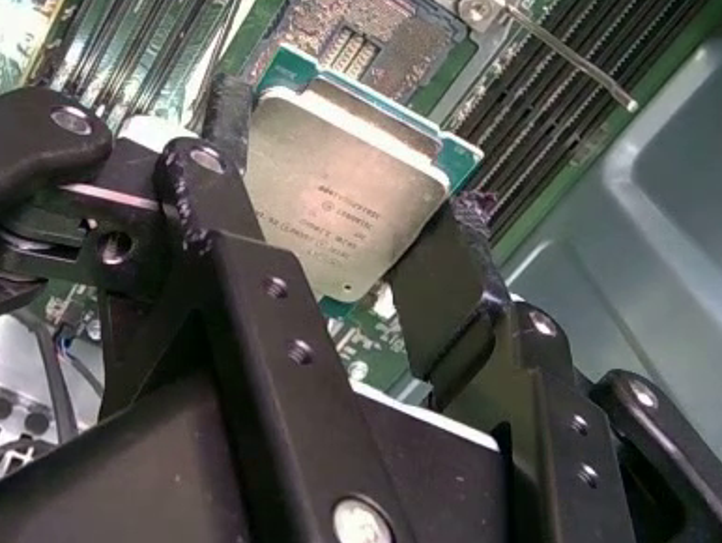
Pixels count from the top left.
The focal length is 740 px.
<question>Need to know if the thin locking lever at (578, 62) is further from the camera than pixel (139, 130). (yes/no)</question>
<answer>yes</answer>
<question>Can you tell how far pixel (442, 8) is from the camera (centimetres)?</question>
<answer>About 21.9 cm.</answer>
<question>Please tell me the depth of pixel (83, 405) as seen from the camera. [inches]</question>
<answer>12.1 in.</answer>
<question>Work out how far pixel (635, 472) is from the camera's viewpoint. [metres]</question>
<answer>Pixel (635, 472) sits about 0.116 m away.</answer>
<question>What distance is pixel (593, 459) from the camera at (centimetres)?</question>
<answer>Roughly 9.6 cm.</answer>
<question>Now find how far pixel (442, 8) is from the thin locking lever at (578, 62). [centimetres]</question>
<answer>Around 4.6 cm.</answer>
